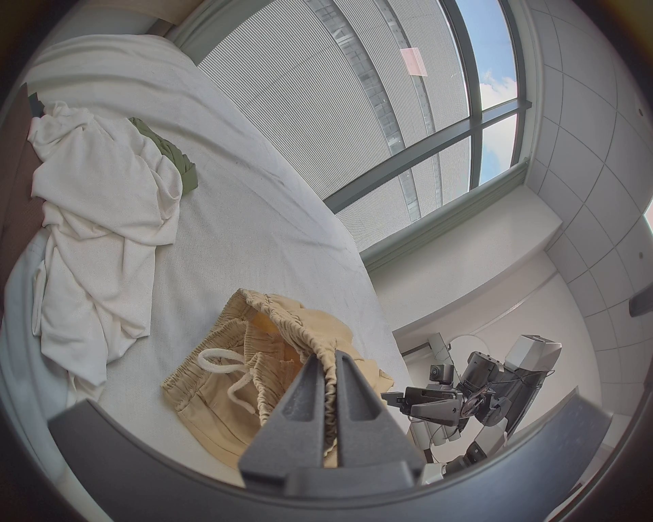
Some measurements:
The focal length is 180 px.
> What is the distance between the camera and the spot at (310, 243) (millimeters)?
~587 mm
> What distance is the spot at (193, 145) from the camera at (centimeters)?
~27.1 cm
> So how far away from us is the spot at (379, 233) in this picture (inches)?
~73.2 in
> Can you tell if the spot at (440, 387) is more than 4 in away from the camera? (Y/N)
Y
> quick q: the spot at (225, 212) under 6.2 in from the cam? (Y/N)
N
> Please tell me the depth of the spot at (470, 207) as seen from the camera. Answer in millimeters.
~1629 mm
